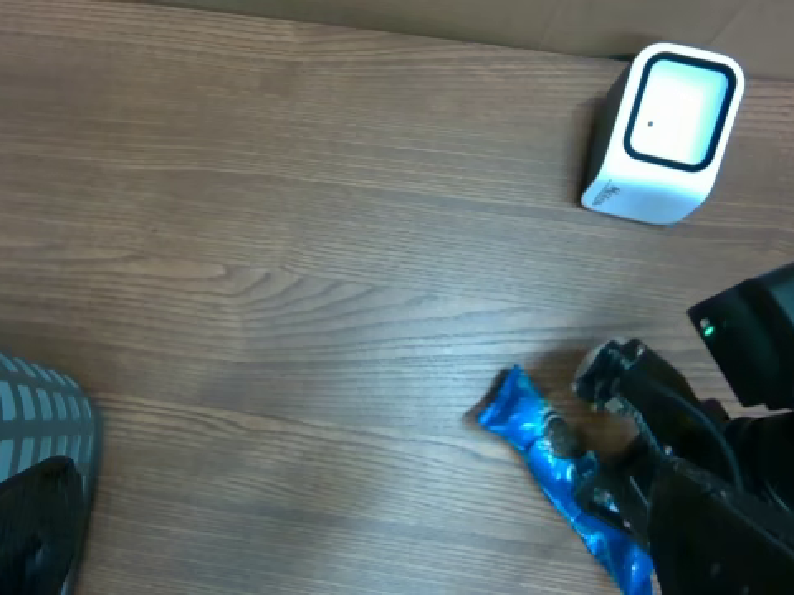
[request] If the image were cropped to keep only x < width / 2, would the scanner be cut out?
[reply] Yes
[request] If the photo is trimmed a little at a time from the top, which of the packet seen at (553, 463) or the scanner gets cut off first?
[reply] The scanner
